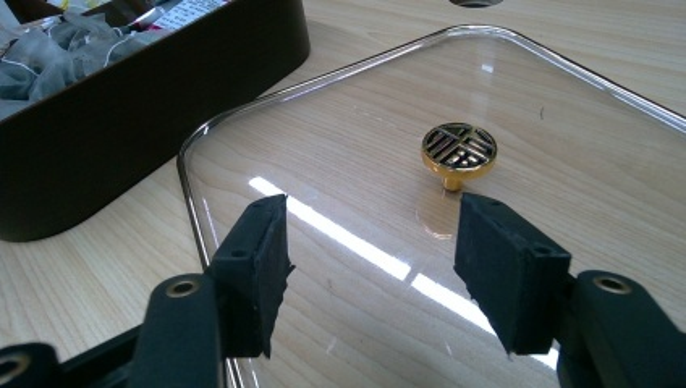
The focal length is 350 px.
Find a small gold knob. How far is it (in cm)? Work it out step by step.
Position in the image: (458, 146)
Opposite edges: (429, 169), (487, 133)
Span in the image = √((487 - 429)² + (169 - 133)²) = 68 px
Real span ≈ 3.2 cm
Distance = focal length · real span / span in the image = 350 · 3.2 / 68 = 16.5 cm
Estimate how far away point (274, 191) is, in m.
0.191
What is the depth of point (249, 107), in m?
0.244
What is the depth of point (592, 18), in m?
0.270
